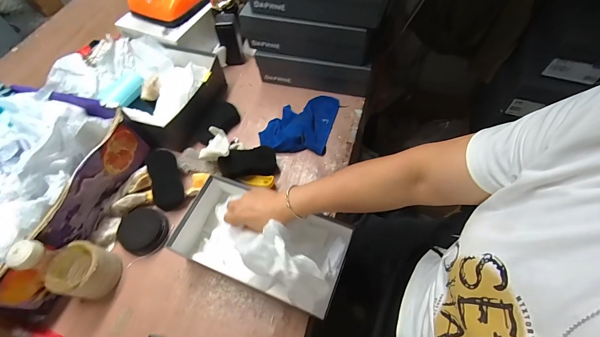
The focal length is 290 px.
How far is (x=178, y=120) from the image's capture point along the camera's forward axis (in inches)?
26.54

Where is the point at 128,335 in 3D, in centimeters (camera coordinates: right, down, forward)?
(-30.4, 29.6, 52.2)

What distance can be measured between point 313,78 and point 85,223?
60.0 cm

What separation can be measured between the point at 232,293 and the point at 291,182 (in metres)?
0.253

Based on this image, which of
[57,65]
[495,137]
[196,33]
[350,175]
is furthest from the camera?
[196,33]

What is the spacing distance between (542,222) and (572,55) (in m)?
0.618

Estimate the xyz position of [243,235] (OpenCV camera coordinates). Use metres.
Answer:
(-0.092, 0.110, 0.484)

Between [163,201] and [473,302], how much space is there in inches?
23.00

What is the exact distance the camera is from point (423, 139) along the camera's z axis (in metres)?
1.101

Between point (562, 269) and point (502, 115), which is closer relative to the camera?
point (562, 269)

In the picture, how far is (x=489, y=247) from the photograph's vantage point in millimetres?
264

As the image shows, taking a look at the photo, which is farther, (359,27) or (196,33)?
(196,33)

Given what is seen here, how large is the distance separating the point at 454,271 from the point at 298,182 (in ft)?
1.298

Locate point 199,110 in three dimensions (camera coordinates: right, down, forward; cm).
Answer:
(-23.3, -13.5, 68.4)

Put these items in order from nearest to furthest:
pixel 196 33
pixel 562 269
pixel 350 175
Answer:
pixel 562 269 < pixel 350 175 < pixel 196 33

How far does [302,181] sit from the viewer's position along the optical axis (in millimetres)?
657

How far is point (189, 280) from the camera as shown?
56.4cm

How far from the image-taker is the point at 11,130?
577mm

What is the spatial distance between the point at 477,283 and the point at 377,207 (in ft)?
0.614

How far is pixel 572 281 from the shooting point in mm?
198

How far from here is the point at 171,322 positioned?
1.734 ft

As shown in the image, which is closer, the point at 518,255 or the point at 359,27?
the point at 518,255

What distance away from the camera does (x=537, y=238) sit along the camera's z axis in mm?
227
